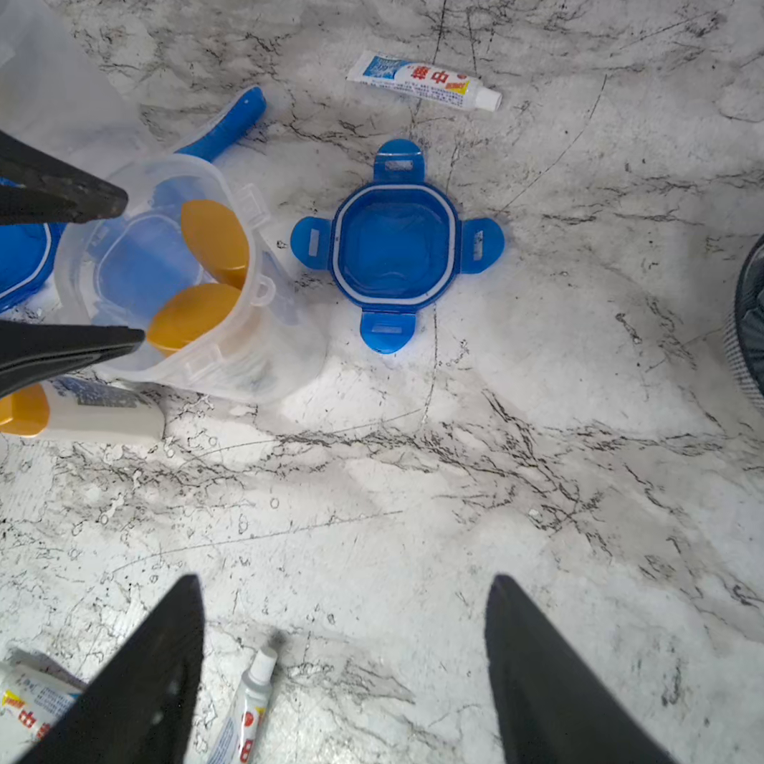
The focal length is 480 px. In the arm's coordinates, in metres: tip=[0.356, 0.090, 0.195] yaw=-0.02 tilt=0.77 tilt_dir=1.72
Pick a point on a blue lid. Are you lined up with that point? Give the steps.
Blue lid: pixel (396, 245)
Where the gripper would land, going straight down: (402, 530)
Offset right in the picture ≈ 0.001 m
Offset up in the picture ≈ 0.163 m
Picture right, in the arm's axes = (cos(yaw), sin(yaw)) = (cos(-0.02), sin(-0.02)) = (1.000, -0.020)
Picture up, in the arm's axes = (-sin(yaw), cos(yaw)) = (0.020, 1.000)
Move = offset right · picture right + offset up · picture up = 0.001 · (1.000, -0.020) + 0.163 · (0.020, 1.000) = (0.004, 0.163) m
Goal = tip + move = (0.356, 0.090) + (0.004, 0.163) = (0.360, 0.253) m
Length of the move = √(0.004² + 0.163²) = 0.163 m
Lined up (within 0.02 m)? 0.163 ≥ 0.02, so no
